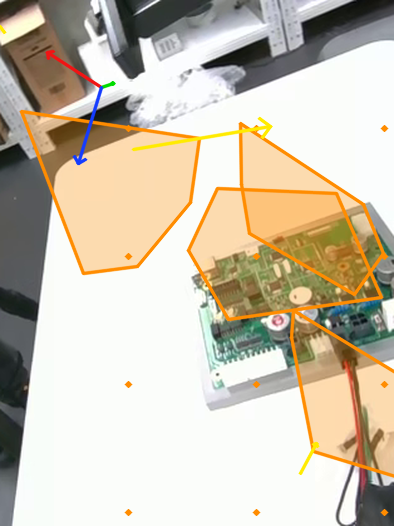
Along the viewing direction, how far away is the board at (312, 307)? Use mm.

405 mm

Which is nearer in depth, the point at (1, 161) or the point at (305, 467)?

The point at (305, 467)

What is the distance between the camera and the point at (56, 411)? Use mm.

616 mm

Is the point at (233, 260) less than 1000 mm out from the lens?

Yes

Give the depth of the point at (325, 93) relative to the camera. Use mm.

955 mm

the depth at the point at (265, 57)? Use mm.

2541 mm

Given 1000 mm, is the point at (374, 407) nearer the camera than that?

Yes

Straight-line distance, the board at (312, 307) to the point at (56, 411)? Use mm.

380 mm

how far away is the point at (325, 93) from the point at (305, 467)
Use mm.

720 mm

